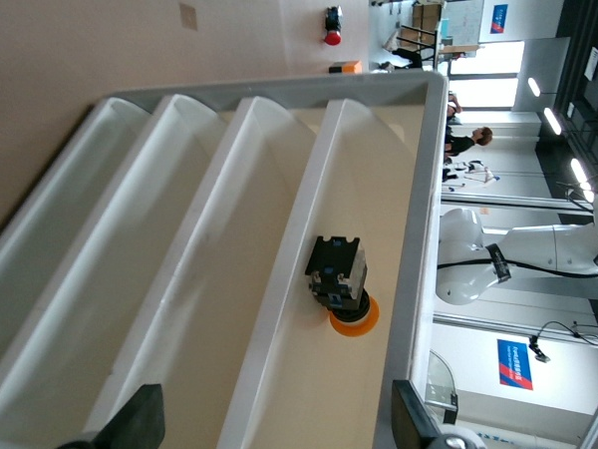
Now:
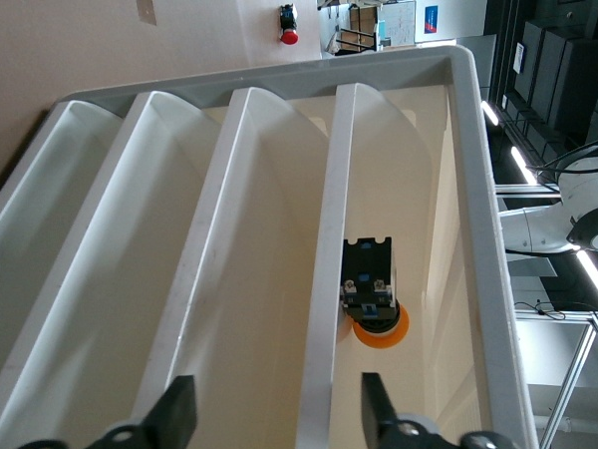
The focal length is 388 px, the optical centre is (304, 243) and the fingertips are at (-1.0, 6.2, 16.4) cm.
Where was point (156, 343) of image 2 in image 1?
[145, 303]
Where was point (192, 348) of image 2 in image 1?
[175, 312]
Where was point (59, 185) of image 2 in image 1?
[96, 167]
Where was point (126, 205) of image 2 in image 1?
[144, 188]
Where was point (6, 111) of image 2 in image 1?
[59, 104]
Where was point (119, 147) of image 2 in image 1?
[143, 141]
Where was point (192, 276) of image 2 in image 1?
[180, 254]
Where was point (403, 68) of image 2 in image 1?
[388, 88]
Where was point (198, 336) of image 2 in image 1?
[185, 302]
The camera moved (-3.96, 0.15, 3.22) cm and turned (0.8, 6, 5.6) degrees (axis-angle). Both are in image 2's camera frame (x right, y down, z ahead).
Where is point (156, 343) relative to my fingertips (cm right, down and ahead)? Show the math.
Same point in image 1: (145, 303)
Lens distortion: small
Without the rotation = (145, 303) rotated by (-0.8, -6, -5.6) degrees = (102, 330)
Parallax in x = 102 - 156 = -54 px
Pixels from centre = 102 - 304 = -202 px
Depth = (focal length · move right - pixels from centre · move ahead) / parallax = (388 · (-3.96) - (-202) · 3.22) / (-54) = (-1536.48 - (-650.44)) / (-54) = -886.04 / (-54) = 16.4 cm
Right of the camera = (x - centre x) · depth / focal length = (156 - 304) · 16.4 / 388 = -6.3 cm
Down from the camera = (y - centre y) · depth / focal length = (343 - 243) · 16.4 / 388 = 4.2 cm
From the fingertips = (right, down, depth) - fingertips = (-6.3, 4.2, 16.4) - (-1.0, 6.2, 16.4) = (-5.3, -2.0, 0.0) cm
Would closing now pinch that exact spot? no
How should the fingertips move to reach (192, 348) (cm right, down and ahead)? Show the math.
Same point in image 1: (175, 312)
Lens distortion: small
Without the rotation = (175, 312) rotated by (-0.8, -6, -5.6) degrees = (136, 335)
Parallax in x = 136 - 192 = -56 px
Pixels from centre = 136 - 304 = -168 px
Depth = (focal length · move right - pixels from centre · move ahead) / parallax = (388 · (-3.96) - (-168) · 3.22) / (-56) = (-1536.48 - (-540.96)) / (-56) = -995.52 / (-56) = 17.8 cm
Right of the camera = (x - centre x) · depth / focal length = (192 - 304) · 17.8 / 388 = -5.1 cm
Down from the camera = (y - centre y) · depth / focal length = (348 - 243) · 17.8 / 388 = 4.8 cm
From the fingertips = (right, down, depth) - fingertips = (-5.1, 4.8, 17.8) - (-1.0, 6.2, 16.4) = (-4.1, -1.4, 1.4) cm
Would closing now pinch that exact spot? maybe
